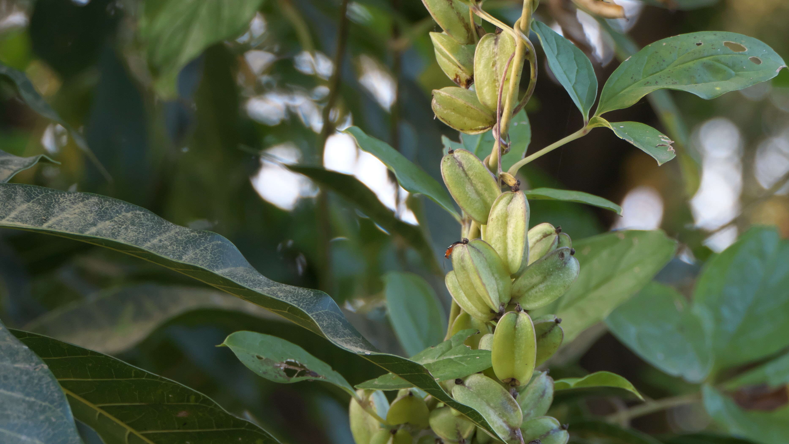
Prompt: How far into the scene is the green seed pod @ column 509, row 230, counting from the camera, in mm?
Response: The green seed pod @ column 509, row 230 sits about 256mm away.

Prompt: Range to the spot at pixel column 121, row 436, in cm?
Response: 30.0cm or so.

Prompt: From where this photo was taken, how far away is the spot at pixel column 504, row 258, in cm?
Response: Approximately 25.9cm.

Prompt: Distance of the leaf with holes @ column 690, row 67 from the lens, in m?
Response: The leaf with holes @ column 690, row 67 sits about 0.266m away.

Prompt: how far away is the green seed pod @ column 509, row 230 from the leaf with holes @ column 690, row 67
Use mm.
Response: Roughly 64mm in a straight line.

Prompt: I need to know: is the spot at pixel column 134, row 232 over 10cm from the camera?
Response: Yes

